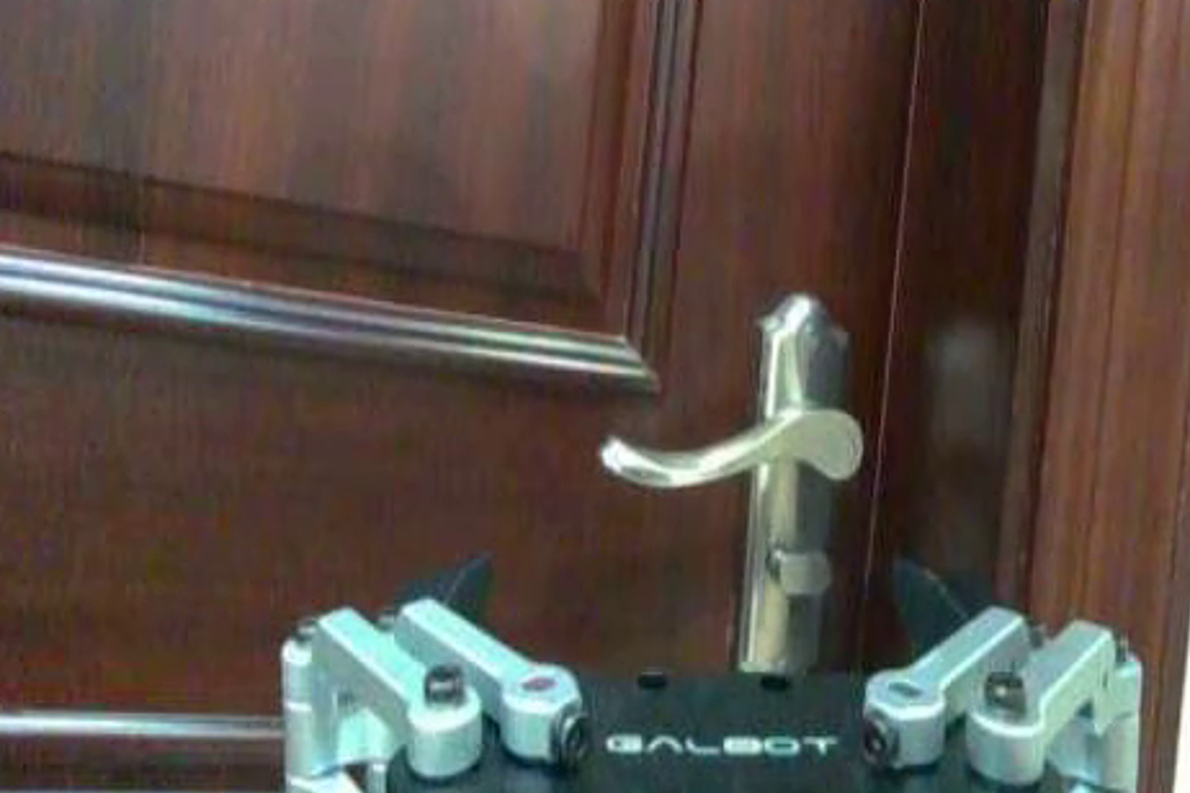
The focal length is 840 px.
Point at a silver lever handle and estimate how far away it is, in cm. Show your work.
Position in the image: (822, 438)
Edges: (601, 455), (861, 443)
Size in the image = √((861 − 601)² + (455 − 443)²) = 260 px
Actual size ≈ 11.8 cm
Distance from the camera = focal length × actual size / size in the image = 840 × 11.8 / 260 = 38.1 cm
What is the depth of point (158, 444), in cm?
35.5
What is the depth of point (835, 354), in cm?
41.7
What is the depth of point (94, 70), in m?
0.344
